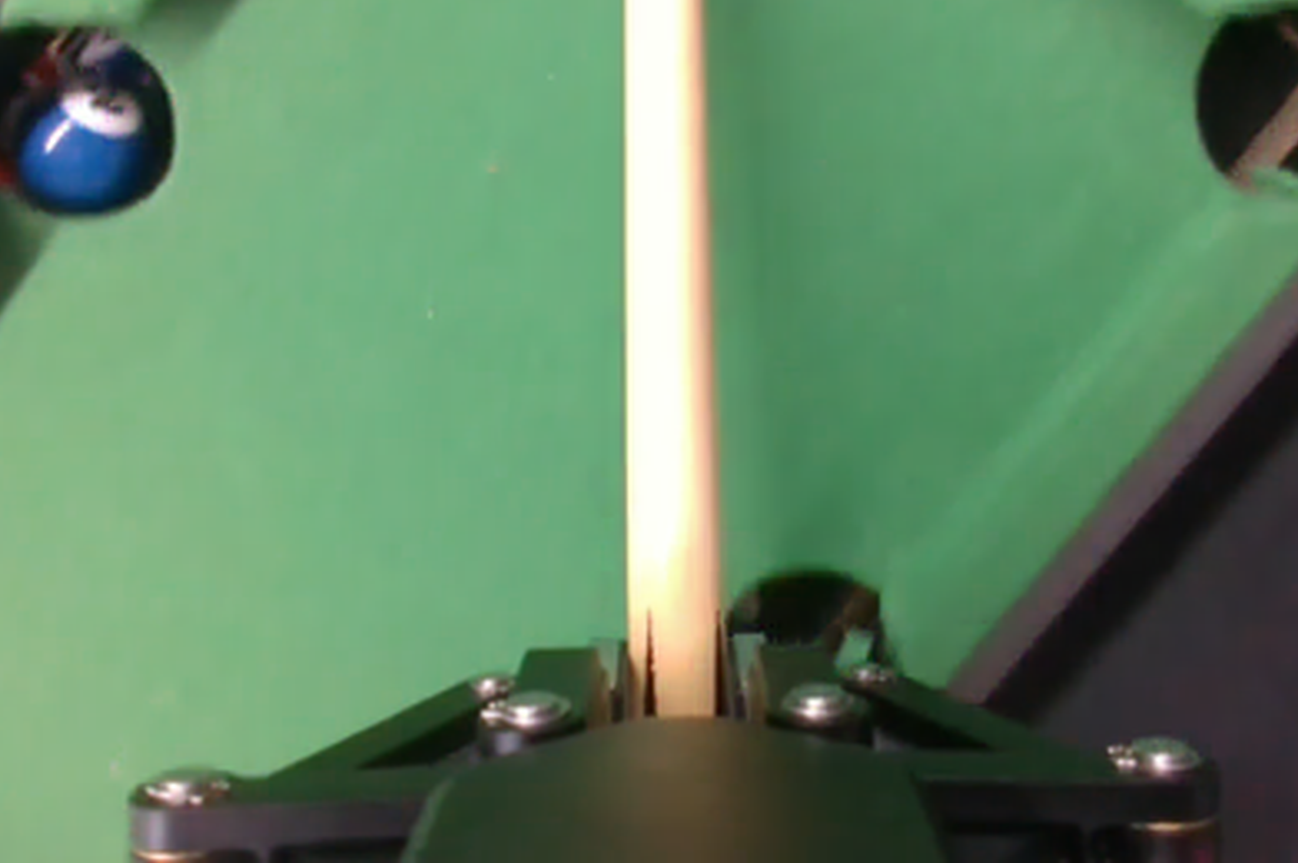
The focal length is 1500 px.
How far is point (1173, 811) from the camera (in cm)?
12.3
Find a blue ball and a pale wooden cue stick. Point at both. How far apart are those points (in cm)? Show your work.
Blue ball: at (84, 164), depth ≈ 27.6 cm
Pale wooden cue stick: at (675, 559), depth ≈ 17.7 cm
Difference across the image ≈ 12.2 cm
Depth difference = 27.6 - 17.7 = 9.9 cm
Distance = sqrt(difference across the image^2 + depth difference^2) = sqrt(12.2^2 + 9.9^2) = 15.7 cm
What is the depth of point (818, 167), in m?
0.290
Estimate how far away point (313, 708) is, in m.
0.299
